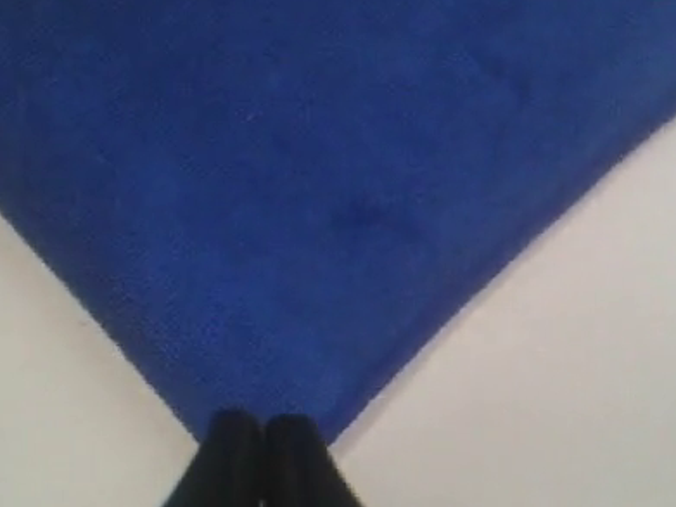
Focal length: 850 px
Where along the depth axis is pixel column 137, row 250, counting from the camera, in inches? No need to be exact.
7in.
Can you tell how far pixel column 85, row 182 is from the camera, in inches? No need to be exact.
7in.
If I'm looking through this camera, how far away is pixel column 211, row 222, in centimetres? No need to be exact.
18cm.
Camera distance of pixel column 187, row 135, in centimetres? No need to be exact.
18cm.
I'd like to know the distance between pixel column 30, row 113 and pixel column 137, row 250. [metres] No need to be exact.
0.03m.
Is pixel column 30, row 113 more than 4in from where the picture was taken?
Yes.
